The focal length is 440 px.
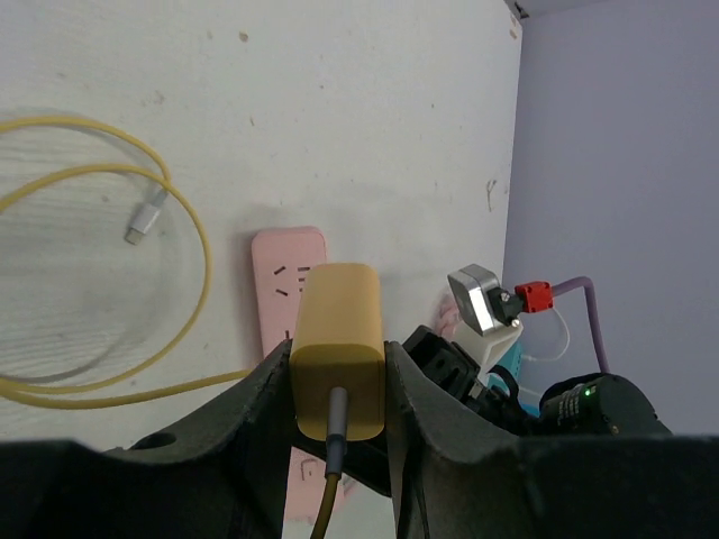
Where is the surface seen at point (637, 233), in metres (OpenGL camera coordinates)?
(0.409, 0.061, -0.655)

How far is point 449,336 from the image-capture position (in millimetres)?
496

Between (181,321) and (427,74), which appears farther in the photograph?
(427,74)

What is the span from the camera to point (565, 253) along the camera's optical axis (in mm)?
712

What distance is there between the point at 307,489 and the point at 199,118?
0.245m

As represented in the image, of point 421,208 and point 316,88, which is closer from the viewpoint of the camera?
point 316,88

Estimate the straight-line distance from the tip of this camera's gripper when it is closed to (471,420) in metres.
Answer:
0.072

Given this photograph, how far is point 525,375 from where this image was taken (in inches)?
29.99

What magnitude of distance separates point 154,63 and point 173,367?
0.519 feet

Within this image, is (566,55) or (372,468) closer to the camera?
(372,468)

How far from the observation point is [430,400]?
3.62 inches

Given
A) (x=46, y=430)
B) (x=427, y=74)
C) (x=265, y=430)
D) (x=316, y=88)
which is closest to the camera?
(x=265, y=430)

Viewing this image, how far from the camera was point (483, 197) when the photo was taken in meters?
0.600

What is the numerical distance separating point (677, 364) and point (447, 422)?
2.367 ft

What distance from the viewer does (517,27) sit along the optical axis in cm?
64.7

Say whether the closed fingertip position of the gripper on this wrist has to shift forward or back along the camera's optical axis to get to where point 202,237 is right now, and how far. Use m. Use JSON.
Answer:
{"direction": "forward", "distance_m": 0.096}

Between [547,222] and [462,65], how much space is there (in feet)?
1.084

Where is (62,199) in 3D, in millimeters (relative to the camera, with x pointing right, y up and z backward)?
(-132, 32, -187)

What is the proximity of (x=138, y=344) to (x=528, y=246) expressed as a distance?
65.6 centimetres

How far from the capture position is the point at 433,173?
0.469 m

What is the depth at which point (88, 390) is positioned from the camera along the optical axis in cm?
20.5

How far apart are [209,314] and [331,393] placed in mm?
157

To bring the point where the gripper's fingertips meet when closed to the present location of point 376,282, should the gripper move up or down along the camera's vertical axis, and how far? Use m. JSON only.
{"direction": "up", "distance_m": 0.021}

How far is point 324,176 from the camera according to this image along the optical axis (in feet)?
1.066

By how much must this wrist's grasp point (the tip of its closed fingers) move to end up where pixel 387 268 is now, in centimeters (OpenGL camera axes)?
(2.7, 2.8, -26.4)

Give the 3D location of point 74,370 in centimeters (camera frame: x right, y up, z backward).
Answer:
(-13.4, -4.4, -19.9)

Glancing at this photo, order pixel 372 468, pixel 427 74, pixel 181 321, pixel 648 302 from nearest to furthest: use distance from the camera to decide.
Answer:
pixel 181 321 < pixel 372 468 < pixel 427 74 < pixel 648 302
